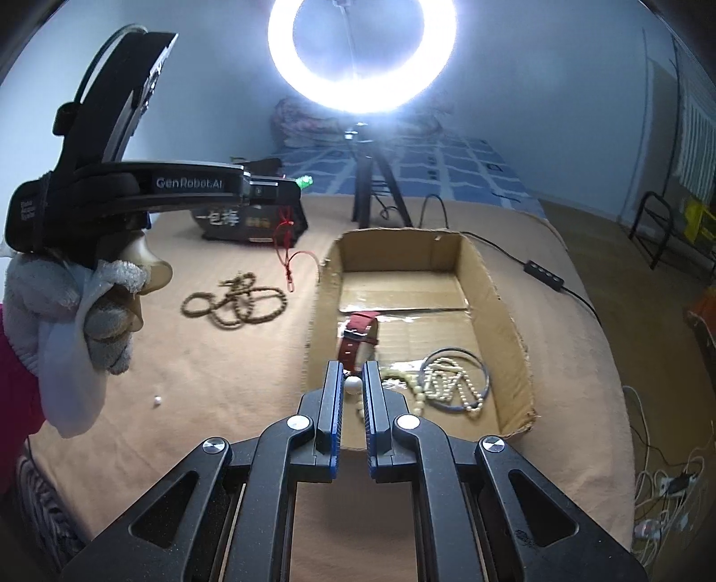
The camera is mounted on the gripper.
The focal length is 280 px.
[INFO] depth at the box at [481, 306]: 277 mm
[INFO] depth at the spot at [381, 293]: 336 mm
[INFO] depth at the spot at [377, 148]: 351 mm
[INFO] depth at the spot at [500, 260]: 384 mm
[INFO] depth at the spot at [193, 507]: 40 mm
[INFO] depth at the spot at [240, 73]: 728 mm
